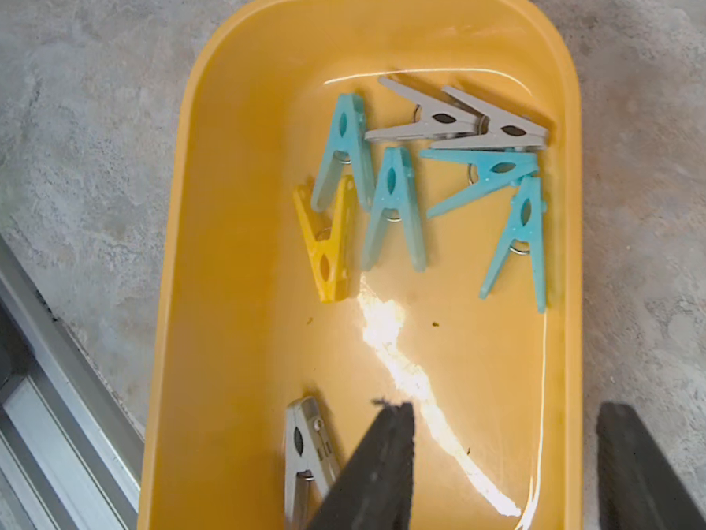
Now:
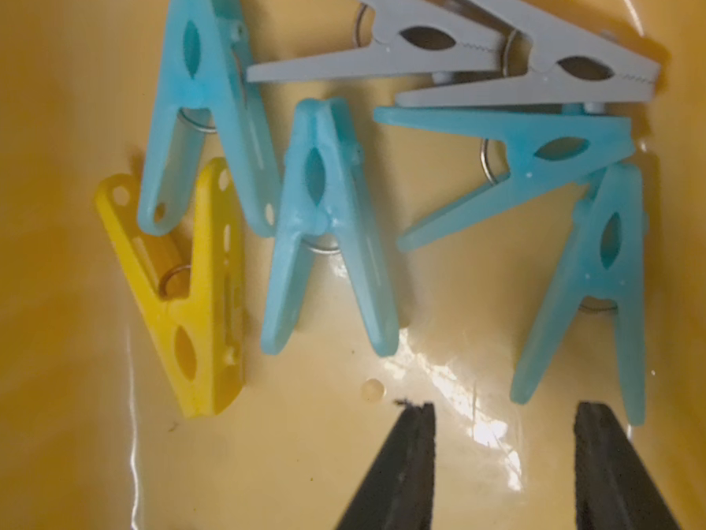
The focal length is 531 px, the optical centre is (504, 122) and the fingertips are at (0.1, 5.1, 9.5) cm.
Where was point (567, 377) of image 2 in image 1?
[504, 283]
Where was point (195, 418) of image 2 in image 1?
[324, 303]
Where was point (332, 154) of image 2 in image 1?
[399, 170]
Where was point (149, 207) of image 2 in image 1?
[315, 198]
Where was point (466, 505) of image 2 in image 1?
[454, 352]
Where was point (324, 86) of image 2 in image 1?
[397, 141]
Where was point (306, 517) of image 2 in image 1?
[369, 373]
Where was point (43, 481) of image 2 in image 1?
[251, 330]
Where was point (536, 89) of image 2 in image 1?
[492, 140]
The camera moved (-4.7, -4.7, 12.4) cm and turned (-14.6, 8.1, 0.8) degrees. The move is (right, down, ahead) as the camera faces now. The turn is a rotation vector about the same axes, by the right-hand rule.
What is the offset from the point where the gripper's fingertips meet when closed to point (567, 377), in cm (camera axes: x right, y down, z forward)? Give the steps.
Same point in image 1: (504, 283)
Lens distortion: small
Without the rotation = (504, 283) rotated by (14.6, -8.1, -0.8) degrees = (431, 144)
Parallax in y = 144 − 377 = -233 px
Pixels from centre = 144 − 122 = 22 px
Depth = (focal length × move down − pixels from centre × move ahead) / parallax = (531 × (-4.7) − 22 × 12.4) / (-233) = (-2495.7 − 272.8) / (-233) = -2768.5 / (-233) = 11.9 cm
Right of the camera ≈ 1.4 cm
Down from the camera ≈ 5.3 cm
Offset = (right, down, depth) − fingertips = (1.4, 5.3, 11.9) − (0.1, 5.1, 9.5) = (1.3, 0.2, 2.4) cm
Between the fingers? no
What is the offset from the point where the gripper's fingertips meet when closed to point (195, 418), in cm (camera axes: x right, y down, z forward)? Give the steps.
Same point in image 1: (324, 303)
Lens distortion: small
Without the rotation = (324, 303) rotated by (14.6, -8.1, -0.8) degrees = (249, 170)
Parallax in y = 170 − 418 = -248 px
Pixels from centre = 170 − 122 = 48 px
Depth = (focal length × move down − pixels from centre × move ahead) / parallax = (531 × (-4.7) − 48 × 12.4) / (-248) = (-2495.7 − 595.2) / (-248) = -3090.9 / (-248) = 12.5 cm
Right of the camera ≈ -7.3 cm
Down from the camera ≈ 6.5 cm
Offset = (right, down, depth) − fingertips = (-7.3, 6.5, 12.5) − (0.1, 5.1, 9.5) = (-7.4, 1.4, 3.0) cm
Between the fingers? no
